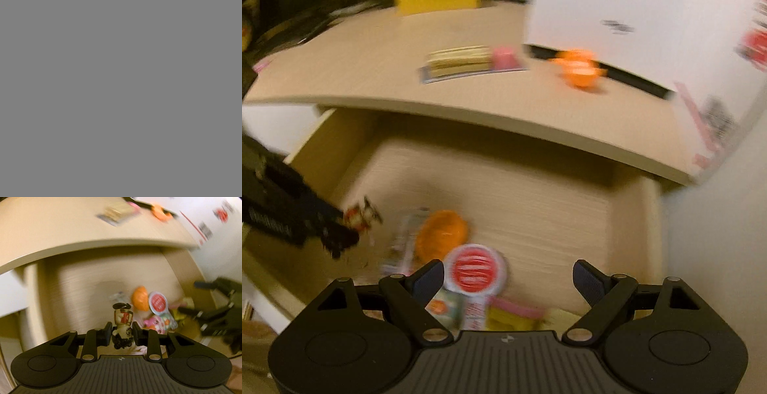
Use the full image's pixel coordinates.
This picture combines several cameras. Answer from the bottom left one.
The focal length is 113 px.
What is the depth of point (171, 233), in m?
0.223
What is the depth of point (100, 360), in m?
0.058
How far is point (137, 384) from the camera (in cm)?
4.1
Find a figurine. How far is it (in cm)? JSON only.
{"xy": [123, 327], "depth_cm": 12.9}
